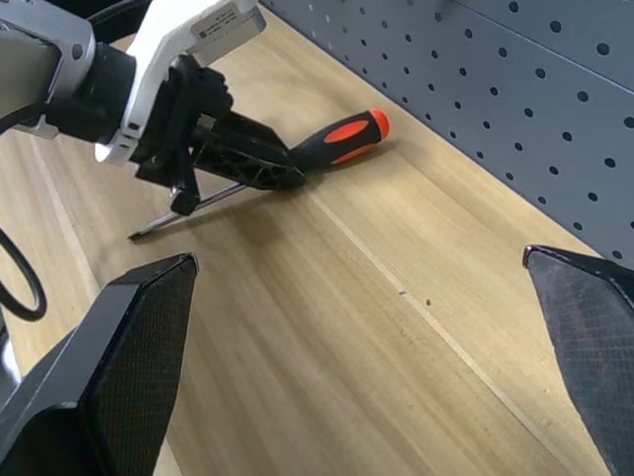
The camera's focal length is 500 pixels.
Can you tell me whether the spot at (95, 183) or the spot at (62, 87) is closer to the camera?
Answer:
The closer one is the spot at (62, 87).
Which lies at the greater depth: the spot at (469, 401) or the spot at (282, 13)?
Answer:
The spot at (282, 13), by depth.
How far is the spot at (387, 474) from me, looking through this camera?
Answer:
Somewhere near 24.1 cm.
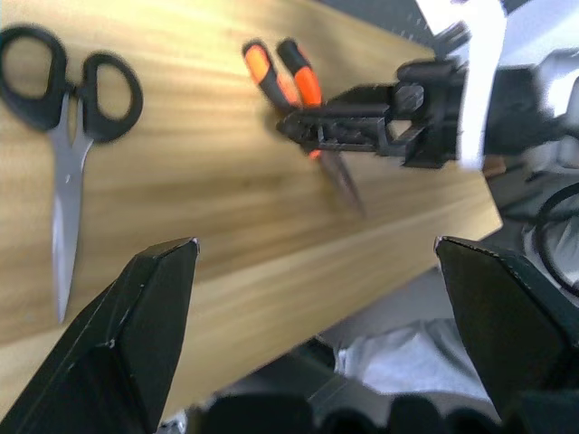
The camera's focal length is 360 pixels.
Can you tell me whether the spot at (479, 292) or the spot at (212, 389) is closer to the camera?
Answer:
The closer one is the spot at (479, 292).
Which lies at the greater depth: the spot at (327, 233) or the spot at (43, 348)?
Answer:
The spot at (327, 233), by depth.
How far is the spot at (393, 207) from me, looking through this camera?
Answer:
Somewhere near 36.0 cm.
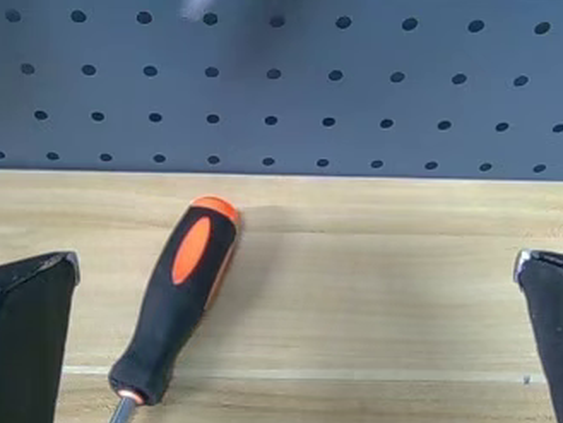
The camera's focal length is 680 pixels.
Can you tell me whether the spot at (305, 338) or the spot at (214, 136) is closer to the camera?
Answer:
The closer one is the spot at (305, 338).
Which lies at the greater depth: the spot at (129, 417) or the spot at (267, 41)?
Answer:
The spot at (267, 41), by depth.
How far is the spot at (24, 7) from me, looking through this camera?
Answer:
Somewhere near 26.6 cm.
